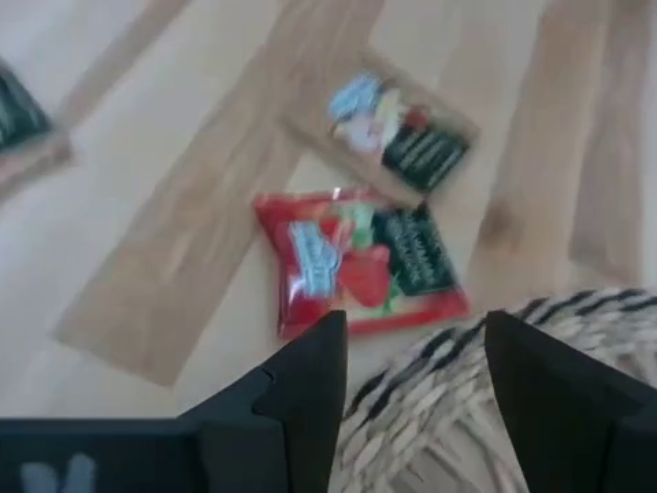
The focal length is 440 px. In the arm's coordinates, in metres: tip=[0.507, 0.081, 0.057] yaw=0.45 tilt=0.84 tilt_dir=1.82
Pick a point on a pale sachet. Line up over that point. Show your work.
Pale sachet: at (398, 133)
Going straight down, the gripper lands at: (367, 372)
Error right in the image ≈ 0.015 m
Error up in the image ≈ 0.115 m
Image right, in the arm's axes = (cos(yaw), sin(yaw)) = (cos(0.45), sin(0.45)) = (0.900, 0.435)
Image up, in the arm's axes = (-sin(yaw), cos(yaw)) = (-0.435, 0.900)
Move = error right × image right + error up × image up = 0.015 × (0.900, 0.435) + 0.115 × (-0.435, 0.900) = (-0.037, 0.110) m
Target = tip + move = (0.507, 0.081) + (-0.037, 0.110) = (0.470, 0.191) m
Length of the move = √((-0.037)² + 0.110²) = 0.116 m
Lined up before the move (within 0.02 m)? 0.116 ≥ 0.02, so no
